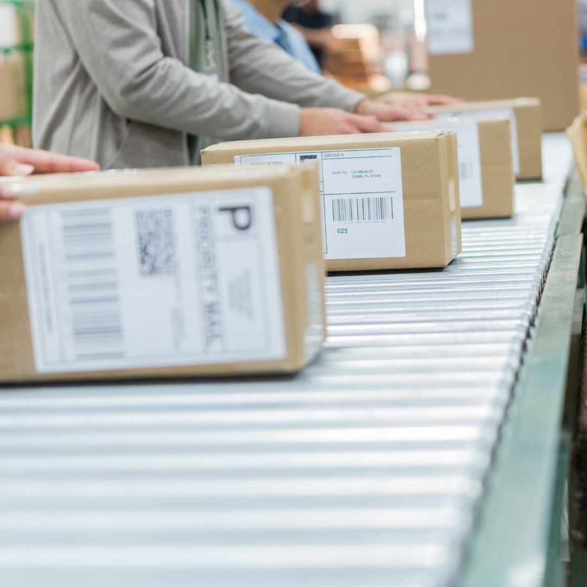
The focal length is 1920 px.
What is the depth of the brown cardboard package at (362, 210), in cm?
168.3
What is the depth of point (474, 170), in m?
1.96
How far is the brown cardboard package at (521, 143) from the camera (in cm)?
228.2
